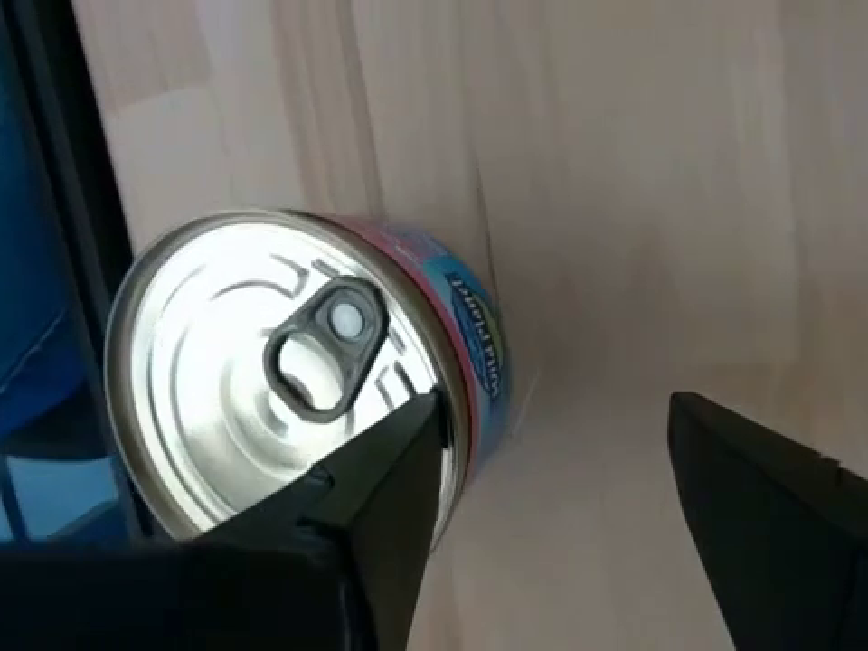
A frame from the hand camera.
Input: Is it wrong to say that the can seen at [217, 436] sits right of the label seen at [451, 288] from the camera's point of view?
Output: yes
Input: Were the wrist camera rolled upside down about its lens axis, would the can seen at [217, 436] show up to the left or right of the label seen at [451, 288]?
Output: right
